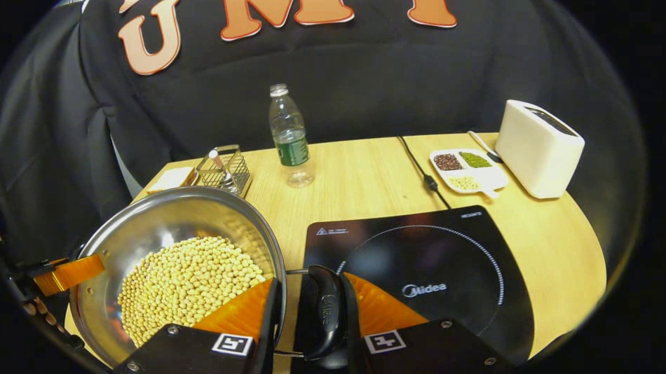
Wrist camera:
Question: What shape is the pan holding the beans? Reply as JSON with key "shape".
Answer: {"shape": "round"}

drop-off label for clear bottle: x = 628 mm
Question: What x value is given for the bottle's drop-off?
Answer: The drop-off x value for the bottle is 628 mm.

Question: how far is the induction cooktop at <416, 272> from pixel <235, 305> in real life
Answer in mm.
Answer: 201 mm

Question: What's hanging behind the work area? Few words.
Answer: black cloth with orange letters

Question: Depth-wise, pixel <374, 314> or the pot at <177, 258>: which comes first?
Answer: Pixel <374, 314>

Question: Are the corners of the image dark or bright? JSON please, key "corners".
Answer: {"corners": "dark"}

